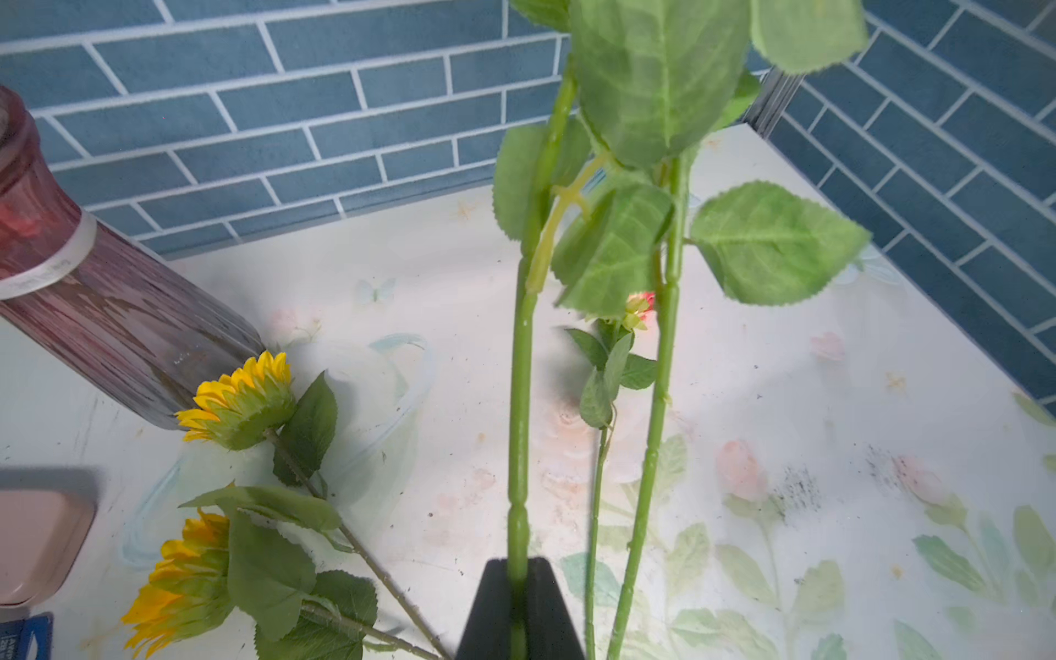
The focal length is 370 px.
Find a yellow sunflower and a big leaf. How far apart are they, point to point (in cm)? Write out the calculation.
Yellow sunflower: pixel (247, 402), depth ≈ 27.7 cm
Big leaf: pixel (658, 62), depth ≈ 6.9 cm
Gap across the image ≈ 24.2 cm
Depth gap = 27.7 - 6.9 = 20.8 cm
Total distance = sqrt(gap across the image^2 + depth gap^2) = sqrt(24.2^2 + 20.8^2) = 31.9 cm
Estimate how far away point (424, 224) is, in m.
0.43
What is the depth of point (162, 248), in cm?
39.5
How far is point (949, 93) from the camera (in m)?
0.39
